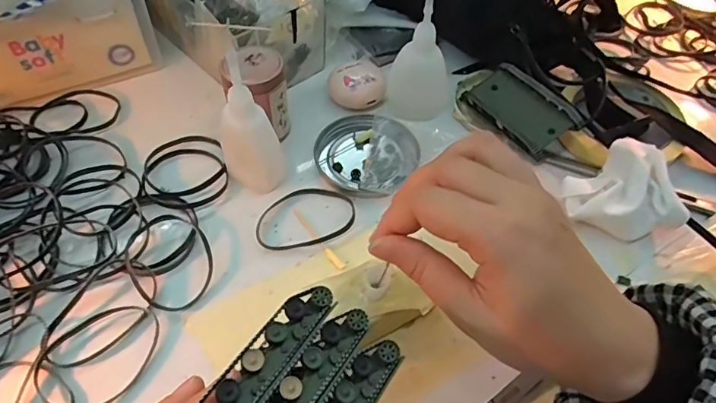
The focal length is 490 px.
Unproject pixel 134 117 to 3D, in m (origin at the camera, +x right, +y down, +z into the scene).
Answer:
(-0.184, -0.069, 0.402)

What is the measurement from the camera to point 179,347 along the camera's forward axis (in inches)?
11.37

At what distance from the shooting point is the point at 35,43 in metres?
0.374

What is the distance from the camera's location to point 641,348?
7.98 inches

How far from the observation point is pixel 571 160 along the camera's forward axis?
38.3 cm

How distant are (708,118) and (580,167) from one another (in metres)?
0.145

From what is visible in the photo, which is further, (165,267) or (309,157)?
(309,157)

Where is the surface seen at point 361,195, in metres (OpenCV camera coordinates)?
(0.002, -0.005, 0.354)

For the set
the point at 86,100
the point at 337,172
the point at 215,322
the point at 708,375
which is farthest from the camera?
the point at 86,100

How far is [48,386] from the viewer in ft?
0.889

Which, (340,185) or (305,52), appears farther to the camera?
(305,52)

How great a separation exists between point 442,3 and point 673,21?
0.808 feet

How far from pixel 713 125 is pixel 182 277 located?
17.48 inches

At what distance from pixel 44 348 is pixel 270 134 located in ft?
0.608

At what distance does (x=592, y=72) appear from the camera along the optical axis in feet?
1.292

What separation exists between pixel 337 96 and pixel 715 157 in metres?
0.301

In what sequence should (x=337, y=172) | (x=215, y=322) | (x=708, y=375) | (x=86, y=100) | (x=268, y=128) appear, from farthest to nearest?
(x=86, y=100), (x=337, y=172), (x=268, y=128), (x=215, y=322), (x=708, y=375)

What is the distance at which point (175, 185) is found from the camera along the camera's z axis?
0.361 meters

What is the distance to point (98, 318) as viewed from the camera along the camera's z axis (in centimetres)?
29.9

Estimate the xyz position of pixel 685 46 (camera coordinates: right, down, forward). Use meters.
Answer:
(0.320, -0.151, 0.479)

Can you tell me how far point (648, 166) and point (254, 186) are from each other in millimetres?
278

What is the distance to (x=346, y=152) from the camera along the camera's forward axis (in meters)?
0.385

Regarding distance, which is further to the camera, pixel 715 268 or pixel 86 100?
pixel 86 100
